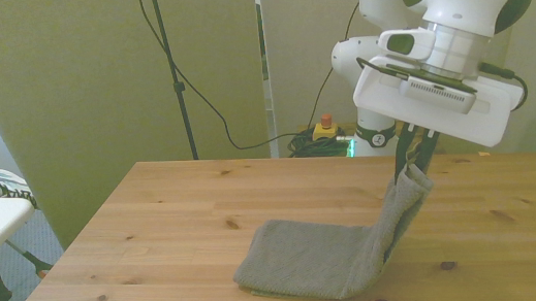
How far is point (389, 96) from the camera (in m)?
0.530
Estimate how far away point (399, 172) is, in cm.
57.6
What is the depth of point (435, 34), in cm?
47.0
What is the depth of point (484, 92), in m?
0.498
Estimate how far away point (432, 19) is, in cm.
47.3
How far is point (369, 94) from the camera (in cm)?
53.6
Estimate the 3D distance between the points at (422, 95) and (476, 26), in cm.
10.0
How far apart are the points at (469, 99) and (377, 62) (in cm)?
12.4
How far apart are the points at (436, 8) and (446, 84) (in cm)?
8.7
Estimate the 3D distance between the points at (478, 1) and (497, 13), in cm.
3.3
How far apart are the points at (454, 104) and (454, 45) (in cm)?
7.8
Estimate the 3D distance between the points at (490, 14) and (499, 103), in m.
0.105
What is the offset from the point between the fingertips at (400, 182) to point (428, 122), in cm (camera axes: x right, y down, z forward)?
2.3, -7.9, -6.3
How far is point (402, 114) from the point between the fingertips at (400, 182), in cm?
10.6
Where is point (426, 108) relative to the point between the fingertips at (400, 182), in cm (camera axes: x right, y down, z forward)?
1.9, -9.5, -6.9
